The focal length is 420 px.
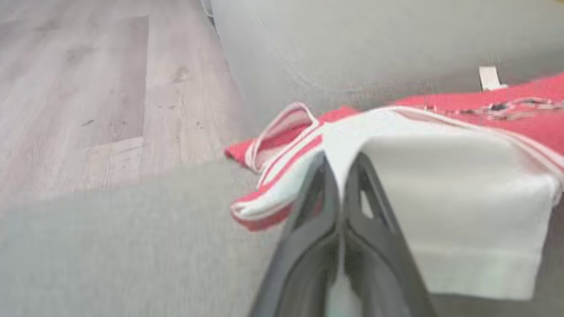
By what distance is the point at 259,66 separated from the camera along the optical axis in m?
0.708

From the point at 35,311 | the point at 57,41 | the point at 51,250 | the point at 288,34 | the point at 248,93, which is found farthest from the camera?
the point at 57,41

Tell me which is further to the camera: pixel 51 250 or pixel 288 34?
pixel 288 34

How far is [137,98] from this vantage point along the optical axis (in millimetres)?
1316

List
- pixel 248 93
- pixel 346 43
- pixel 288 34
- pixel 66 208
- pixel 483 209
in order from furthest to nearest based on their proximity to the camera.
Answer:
pixel 248 93 > pixel 288 34 > pixel 346 43 > pixel 66 208 > pixel 483 209

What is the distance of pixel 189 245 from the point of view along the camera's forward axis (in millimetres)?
266

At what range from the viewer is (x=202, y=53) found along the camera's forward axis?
1.583 m

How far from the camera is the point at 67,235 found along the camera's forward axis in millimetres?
300

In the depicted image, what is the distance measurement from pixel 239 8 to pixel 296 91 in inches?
17.42

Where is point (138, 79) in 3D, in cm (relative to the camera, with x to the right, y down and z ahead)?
(-46.4, -26.0, 144.2)

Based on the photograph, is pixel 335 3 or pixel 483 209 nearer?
pixel 483 209

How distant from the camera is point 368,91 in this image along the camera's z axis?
0.502 m

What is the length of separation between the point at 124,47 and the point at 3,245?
1568 millimetres

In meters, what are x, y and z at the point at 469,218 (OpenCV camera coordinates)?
(0.061, 0.020, 0.133)

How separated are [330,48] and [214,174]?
310 millimetres

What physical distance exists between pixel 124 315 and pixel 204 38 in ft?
5.328

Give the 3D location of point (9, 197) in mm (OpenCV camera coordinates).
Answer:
(-576, 81, 975)

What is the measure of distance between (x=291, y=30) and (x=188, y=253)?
485mm

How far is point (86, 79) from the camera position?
1.486m

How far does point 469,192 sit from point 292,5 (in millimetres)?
681

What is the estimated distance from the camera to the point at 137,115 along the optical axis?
1.228 m

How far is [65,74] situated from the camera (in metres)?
1.544

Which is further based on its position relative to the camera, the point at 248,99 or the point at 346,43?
the point at 248,99
